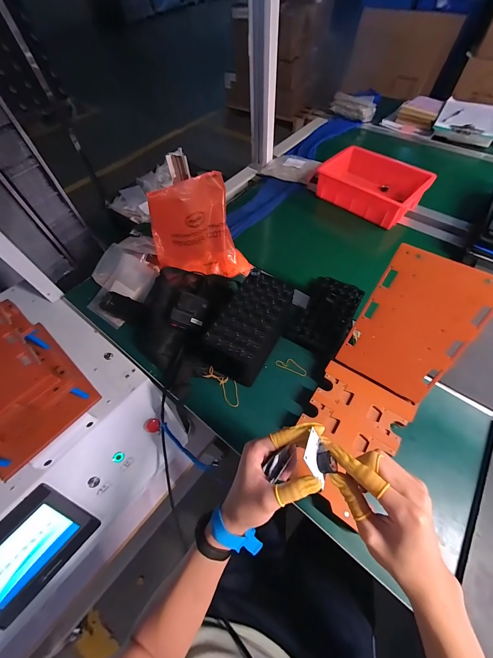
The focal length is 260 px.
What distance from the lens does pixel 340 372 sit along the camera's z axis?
51.4 cm

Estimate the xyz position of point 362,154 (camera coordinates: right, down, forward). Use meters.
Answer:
(0.376, -0.564, 0.833)

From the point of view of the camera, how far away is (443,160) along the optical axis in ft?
3.26

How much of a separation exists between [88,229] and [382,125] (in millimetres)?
1438

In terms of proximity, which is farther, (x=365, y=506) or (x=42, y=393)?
(x=42, y=393)

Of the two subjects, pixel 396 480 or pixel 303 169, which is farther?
pixel 303 169

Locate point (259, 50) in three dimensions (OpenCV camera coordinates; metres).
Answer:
(0.036, -0.759, 0.703)

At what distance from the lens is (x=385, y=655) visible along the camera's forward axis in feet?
2.40

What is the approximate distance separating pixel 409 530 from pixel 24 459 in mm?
578

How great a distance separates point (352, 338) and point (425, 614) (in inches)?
13.91

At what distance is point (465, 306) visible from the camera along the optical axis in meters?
0.39

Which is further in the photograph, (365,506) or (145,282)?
(145,282)

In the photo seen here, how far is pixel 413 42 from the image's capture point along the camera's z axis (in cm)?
176.3

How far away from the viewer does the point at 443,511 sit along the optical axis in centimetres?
41.9

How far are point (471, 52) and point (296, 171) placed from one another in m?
1.85

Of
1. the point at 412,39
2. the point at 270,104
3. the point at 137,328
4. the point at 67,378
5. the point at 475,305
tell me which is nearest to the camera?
the point at 475,305

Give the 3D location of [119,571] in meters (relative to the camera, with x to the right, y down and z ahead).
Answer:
(-0.399, 0.758, 0.809)

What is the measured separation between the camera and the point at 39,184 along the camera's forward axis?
3.554ft

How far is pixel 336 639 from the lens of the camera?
40.3cm

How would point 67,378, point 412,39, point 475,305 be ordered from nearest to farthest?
point 475,305 < point 67,378 < point 412,39

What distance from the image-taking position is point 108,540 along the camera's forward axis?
0.55m

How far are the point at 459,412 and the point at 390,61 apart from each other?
255.6 centimetres

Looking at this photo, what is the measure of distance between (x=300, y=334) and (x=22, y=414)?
1.703 feet
